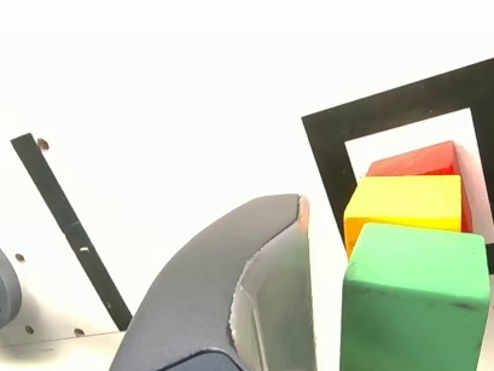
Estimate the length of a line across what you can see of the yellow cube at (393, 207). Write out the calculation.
True size ≈ 4.4 cm
Edge pixels: (343, 218), (461, 193)
Size in pixels = √((461 − 343)² + (218 − 193)²) = 121 px
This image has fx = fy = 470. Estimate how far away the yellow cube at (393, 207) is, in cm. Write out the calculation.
Distance from the camera = focal length × true size ÷ size in pixels = 470 × 4.4 ÷ 121 = 17.1 cm
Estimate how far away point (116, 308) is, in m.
0.340
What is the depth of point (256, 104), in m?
0.243
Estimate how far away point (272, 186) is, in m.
0.261
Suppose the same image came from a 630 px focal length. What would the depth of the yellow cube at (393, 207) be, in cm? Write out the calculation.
Distance from the camera = focal length × true size ÷ size in pixels = 630 × 4.4 ÷ 121 = 22.9 cm
